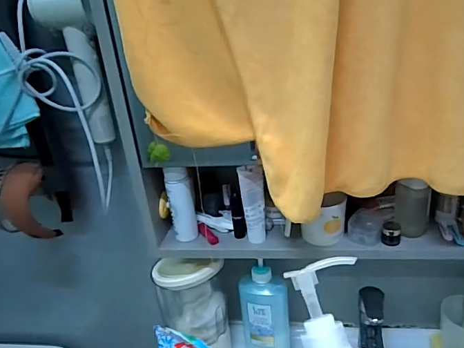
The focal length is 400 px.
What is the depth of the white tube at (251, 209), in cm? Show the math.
Edge pixels: (248, 165), (261, 243)
Real size ~ 12.3 cm
Size in pixels = sqrt((261 - 248)**2 + (243 - 165)**2) = 79 px
Depth = focal length * real size / size in pixels = 400 * 12.3 / 79 = 62.3 cm
